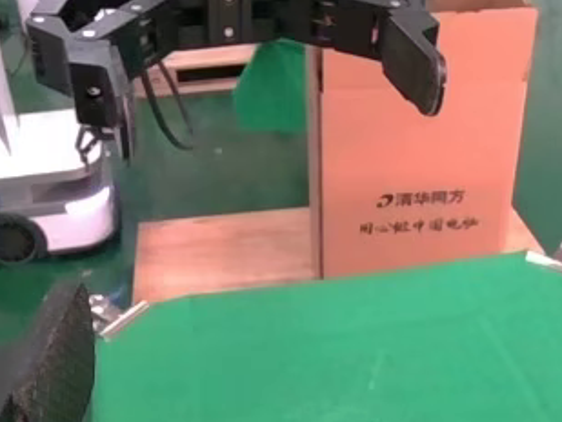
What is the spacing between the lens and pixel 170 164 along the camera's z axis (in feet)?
9.375

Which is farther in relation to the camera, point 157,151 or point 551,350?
point 157,151

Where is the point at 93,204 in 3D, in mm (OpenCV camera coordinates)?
(-543, -16, 2325)

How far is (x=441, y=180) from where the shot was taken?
1735mm

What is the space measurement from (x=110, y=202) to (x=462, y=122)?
45.51 inches

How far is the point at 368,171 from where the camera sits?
170.7cm

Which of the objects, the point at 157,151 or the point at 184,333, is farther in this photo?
the point at 157,151

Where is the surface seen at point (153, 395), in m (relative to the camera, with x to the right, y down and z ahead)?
(-0.137, 0.199, 0.847)

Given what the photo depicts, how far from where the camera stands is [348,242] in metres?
1.791

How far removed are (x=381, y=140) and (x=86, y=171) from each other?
99.5 centimetres

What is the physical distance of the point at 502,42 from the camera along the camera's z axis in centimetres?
159.4

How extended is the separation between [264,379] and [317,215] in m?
0.944

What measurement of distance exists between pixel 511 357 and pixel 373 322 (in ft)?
0.540

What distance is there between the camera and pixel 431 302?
3.184 feet

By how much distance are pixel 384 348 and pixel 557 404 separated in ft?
0.647

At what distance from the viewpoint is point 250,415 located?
813mm

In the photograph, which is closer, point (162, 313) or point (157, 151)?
point (162, 313)

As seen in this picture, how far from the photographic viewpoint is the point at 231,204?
2.584 m

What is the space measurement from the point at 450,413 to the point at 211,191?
192.0 centimetres

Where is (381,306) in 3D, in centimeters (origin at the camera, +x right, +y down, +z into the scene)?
(12.3, 11.8, 96.6)

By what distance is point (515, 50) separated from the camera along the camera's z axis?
1605 mm
